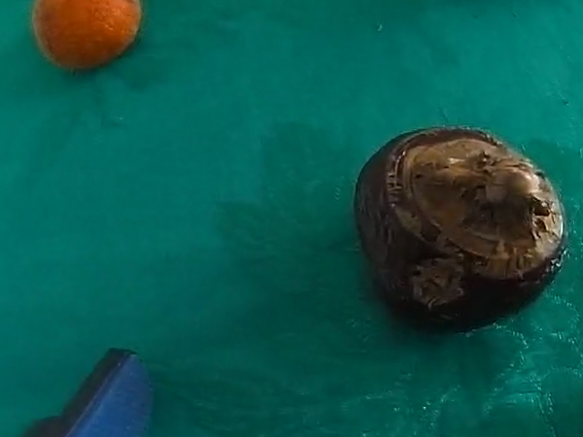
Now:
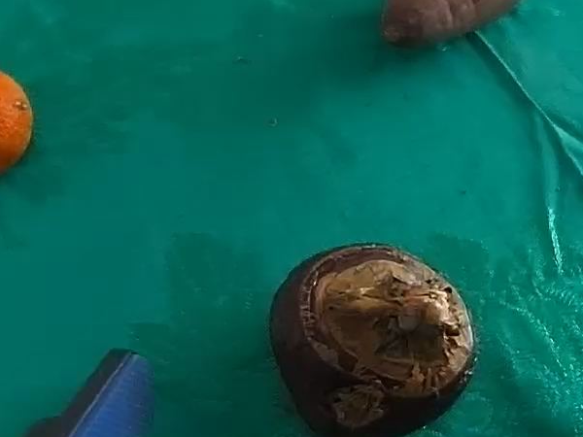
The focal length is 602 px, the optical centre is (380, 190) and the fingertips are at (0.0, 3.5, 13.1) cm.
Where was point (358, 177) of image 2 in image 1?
[460, 80]
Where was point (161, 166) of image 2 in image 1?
[266, 61]
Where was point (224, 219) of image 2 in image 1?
[325, 111]
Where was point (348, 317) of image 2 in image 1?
[435, 186]
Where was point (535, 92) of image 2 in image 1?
out of view
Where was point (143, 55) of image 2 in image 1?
out of view
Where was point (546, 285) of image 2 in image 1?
out of view
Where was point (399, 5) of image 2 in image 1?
out of view
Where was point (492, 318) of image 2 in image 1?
out of view
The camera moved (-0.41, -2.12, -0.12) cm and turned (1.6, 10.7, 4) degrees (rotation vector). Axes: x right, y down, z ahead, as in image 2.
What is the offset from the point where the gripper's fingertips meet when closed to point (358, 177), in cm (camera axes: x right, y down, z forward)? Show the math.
Match in image 1: (460, 80)
Lens distortion: small
Corrected for the turn = (460, 80) rotated by (-1.6, -10.7, -4) degrees = (340, 97)
Disparity in y = 97 − 177 = -80 px
Pixels from centre = 97 − 190 = -93 px
Depth = (focal length × move down − pixels from centre × move ahead) ÷ disparity = (602 × (-2.12) − (-93) × (-0.12)) ÷ (-80) = (-1276.24 − 11.16) ÷ (-80) = -1287.4 ÷ (-80) = 16.1 cm
Right of the camera = (x − centre x) × depth ÷ focal length = (358 − 380) × 16.1 ÷ 602 = -0.6 cm
Down from the camera = (y − centre y) × depth ÷ focal length = (177 − 190) × 16.1 ÷ 602 = -0.3 cm
Offset = (right, down, depth) − fingertips = (-0.6, -0.3, 16.1) − (0.0, 3.5, 13.1) = (-0.6, -3.8, 3.0) cm
Between the fingers? no
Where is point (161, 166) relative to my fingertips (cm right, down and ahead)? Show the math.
Match in image 1: (266, 61)
Lens distortion: small
Corrected for the turn = (266, 61) rotated by (-1.6, -10.7, -4) degrees = (136, 84)
Disparity in y = 84 − 166 = -82 px
Pixels from centre = 84 − 190 = -106 px
Depth = (focal length × move down − pixels from centre × move ahead) ÷ disparity = (602 × (-2.12) − (-106) × (-0.12)) ÷ (-82) = (-1276.24 − 12.72) ÷ (-82) = -1288.96 ÷ (-82) = 15.7 cm
Right of the camera ≈ -6.0 cm
Down from the camera ≈ -0.7 cm
Offset = (right, down, depth) − fingertips = (-6.0, -0.7, 15.7) − (0.0, 3.5, 13.1) = (-6.0, -4.2, 2.6) cm
Between the fingers? no
